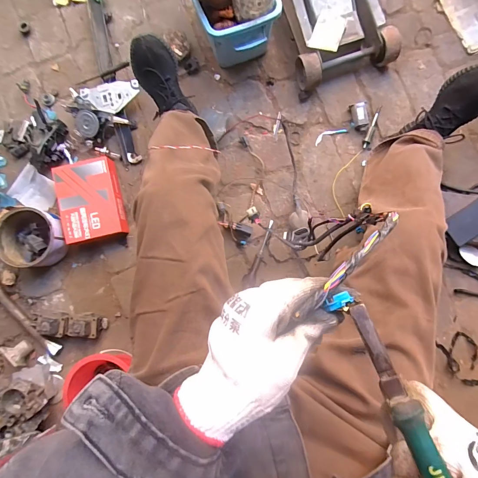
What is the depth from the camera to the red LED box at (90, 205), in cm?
84.5
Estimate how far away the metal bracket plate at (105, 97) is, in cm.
85.5
